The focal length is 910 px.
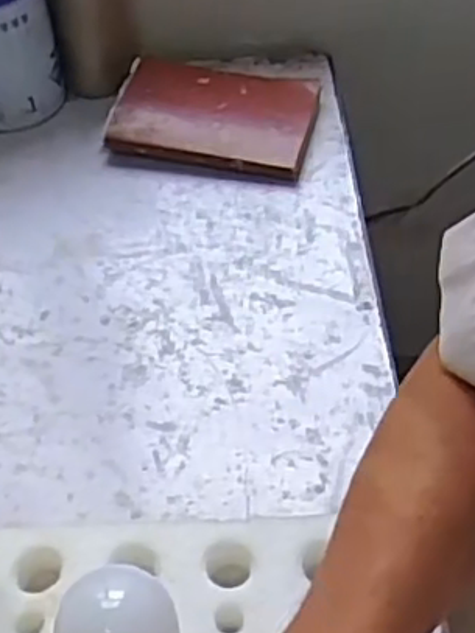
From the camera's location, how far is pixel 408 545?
15.39 inches

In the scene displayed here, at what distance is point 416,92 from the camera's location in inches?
43.27

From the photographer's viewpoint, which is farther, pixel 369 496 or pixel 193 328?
pixel 193 328

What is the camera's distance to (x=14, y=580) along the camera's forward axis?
59.7cm

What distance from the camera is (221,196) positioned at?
91.7 centimetres

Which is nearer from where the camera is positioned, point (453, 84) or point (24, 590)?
point (24, 590)

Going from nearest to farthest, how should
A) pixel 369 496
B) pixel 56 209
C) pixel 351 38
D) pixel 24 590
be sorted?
pixel 369 496 → pixel 24 590 → pixel 56 209 → pixel 351 38

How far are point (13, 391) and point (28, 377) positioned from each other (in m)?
0.018

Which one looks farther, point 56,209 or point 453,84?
point 453,84

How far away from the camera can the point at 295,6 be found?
40.25 inches

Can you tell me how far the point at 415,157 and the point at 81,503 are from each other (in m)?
0.644

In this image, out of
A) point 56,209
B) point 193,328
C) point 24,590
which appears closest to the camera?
point 24,590

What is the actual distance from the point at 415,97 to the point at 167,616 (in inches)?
30.72

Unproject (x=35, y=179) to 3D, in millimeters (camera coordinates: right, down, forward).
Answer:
(-215, -146, 947)

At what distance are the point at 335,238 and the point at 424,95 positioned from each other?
1.070 feet

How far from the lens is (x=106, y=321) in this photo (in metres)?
0.822

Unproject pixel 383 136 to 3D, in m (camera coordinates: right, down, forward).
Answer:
(0.182, -0.225, 1.123)

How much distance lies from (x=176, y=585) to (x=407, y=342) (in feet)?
3.126

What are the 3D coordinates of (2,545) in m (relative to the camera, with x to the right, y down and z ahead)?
(-0.155, 0.150, 0.609)

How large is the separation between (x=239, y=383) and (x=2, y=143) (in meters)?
0.416

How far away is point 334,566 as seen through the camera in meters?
0.391

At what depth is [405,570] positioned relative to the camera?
0.384 metres

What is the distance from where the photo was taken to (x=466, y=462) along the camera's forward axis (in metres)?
0.417
